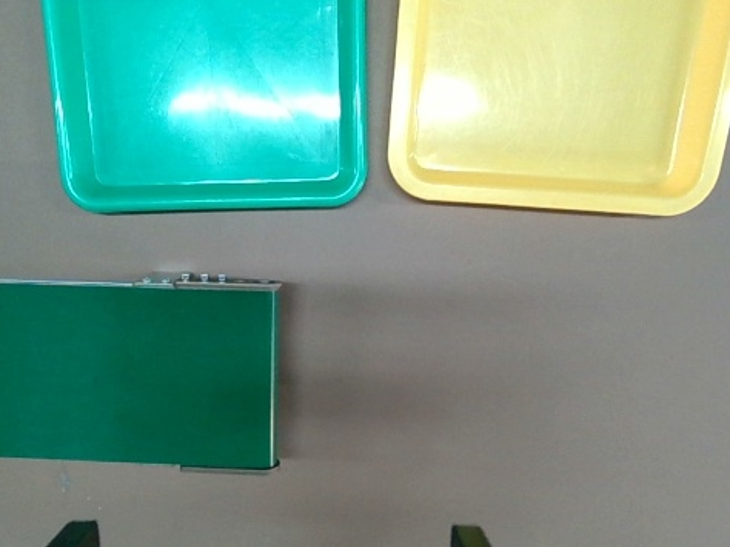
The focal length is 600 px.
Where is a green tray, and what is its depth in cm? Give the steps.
Position in the image: (208, 67)
Opposite edges: (51, 82), (364, 78)
Apparent span = √((364 − 51)² + (82 − 78)²) = 313 px
Actual span ≈ 25.1 cm
Depth = focal length × actual span ÷ apparent span = 600 × 25.1 ÷ 313 = 48.1 cm
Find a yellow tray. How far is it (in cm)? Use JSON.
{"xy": [567, 80], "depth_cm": 48.1}
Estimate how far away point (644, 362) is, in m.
0.533
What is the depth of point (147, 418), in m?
0.488
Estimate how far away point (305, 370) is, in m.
0.546
